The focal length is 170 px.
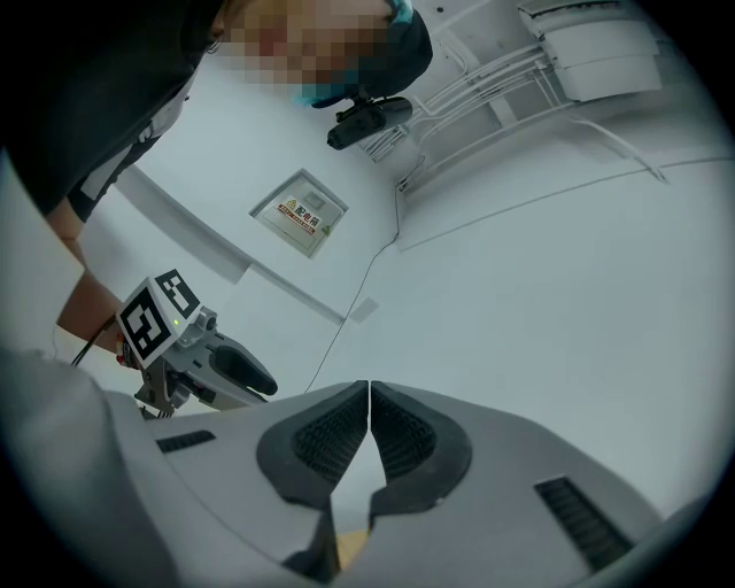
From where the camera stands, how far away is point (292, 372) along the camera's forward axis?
0.92 m

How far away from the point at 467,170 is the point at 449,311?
1.38 metres

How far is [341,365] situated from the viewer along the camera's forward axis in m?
1.07

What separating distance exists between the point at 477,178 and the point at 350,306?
137.1 centimetres

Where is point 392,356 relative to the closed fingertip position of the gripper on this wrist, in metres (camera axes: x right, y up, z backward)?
(0.118, -0.261, -0.714)

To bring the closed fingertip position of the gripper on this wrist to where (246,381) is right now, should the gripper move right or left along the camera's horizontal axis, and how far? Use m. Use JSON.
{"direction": "left", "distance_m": 0.165}

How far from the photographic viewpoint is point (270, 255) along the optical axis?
89.5 cm

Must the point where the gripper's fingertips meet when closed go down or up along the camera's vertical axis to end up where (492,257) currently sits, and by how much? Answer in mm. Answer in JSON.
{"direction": "up", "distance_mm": 213}

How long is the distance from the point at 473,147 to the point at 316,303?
1863 mm

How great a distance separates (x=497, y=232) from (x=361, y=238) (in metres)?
0.93

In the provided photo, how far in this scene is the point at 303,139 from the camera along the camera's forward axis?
43.75 inches

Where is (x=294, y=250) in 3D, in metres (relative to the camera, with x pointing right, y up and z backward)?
(-0.455, 0.254, -0.989)

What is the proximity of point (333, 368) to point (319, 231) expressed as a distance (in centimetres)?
92.7

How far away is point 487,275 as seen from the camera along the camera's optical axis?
2.193 ft

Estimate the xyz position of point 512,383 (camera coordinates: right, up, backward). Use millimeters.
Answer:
(421, -266, -390)

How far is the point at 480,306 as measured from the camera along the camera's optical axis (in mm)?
621

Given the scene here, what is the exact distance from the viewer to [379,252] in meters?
1.40

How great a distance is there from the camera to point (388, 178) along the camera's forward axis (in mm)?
1677

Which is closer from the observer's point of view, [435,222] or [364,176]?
[435,222]

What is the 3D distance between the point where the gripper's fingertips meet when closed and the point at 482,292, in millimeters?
721

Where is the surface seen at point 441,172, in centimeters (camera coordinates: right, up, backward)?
(71.3, 118.9, -144.7)

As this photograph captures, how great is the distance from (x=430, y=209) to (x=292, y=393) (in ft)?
5.58

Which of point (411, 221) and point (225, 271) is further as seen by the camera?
point (411, 221)

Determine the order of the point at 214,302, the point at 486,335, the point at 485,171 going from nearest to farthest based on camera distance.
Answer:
the point at 486,335
the point at 214,302
the point at 485,171

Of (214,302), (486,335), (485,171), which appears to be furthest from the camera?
(485,171)

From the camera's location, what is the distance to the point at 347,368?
1.01 metres

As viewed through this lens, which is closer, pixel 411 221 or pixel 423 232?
pixel 423 232
